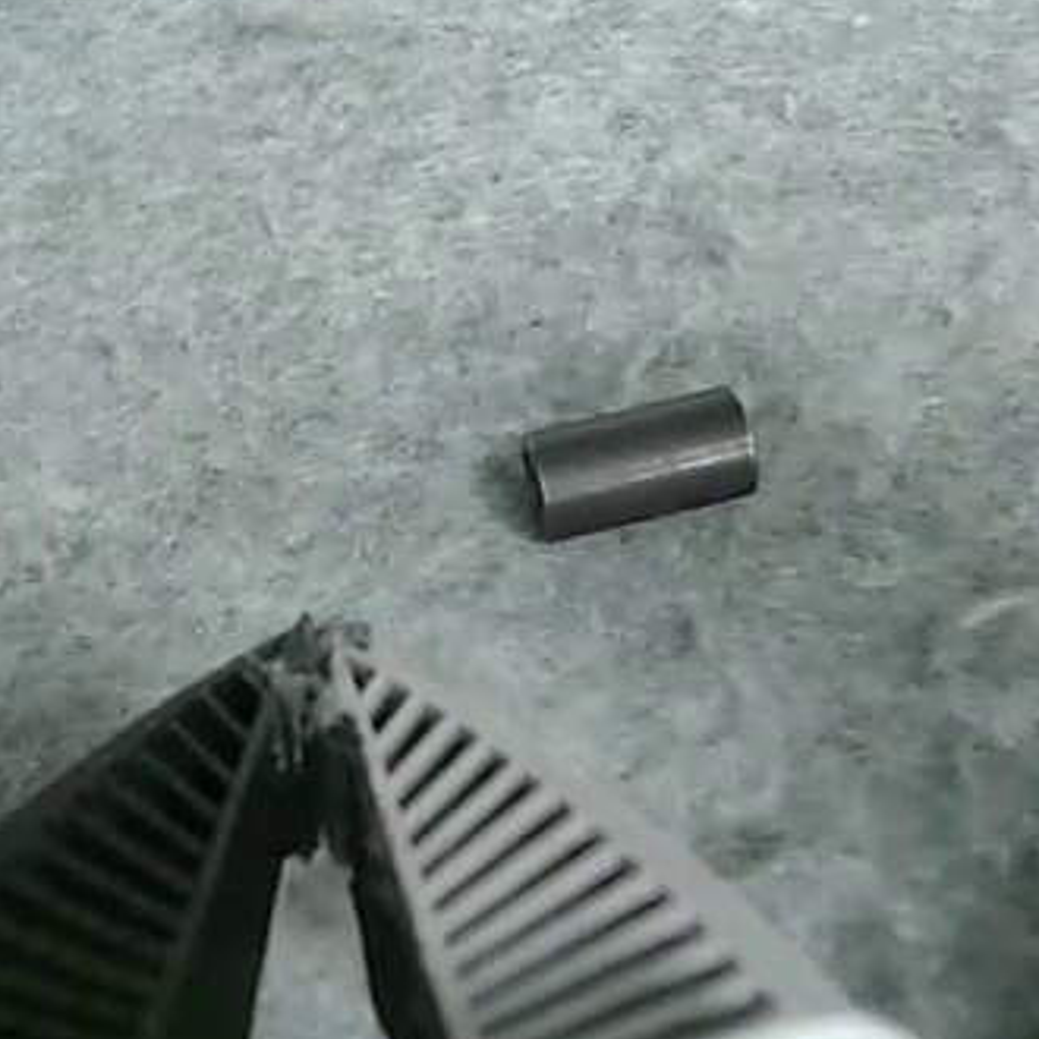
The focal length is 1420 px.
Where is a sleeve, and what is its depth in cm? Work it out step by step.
Position in the image: (640, 461)
Edge pixels: (532, 488), (753, 437)
Size in the image = √((753 - 532)² + (488 - 437)²) = 227 px
Physical size ≈ 3.5 cm
Depth = focal length · physical size / size in the image = 1420 · 3.5 / 227 = 21.9 cm
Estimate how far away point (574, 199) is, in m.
0.266
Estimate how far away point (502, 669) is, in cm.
21.4
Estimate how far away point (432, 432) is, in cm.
24.0
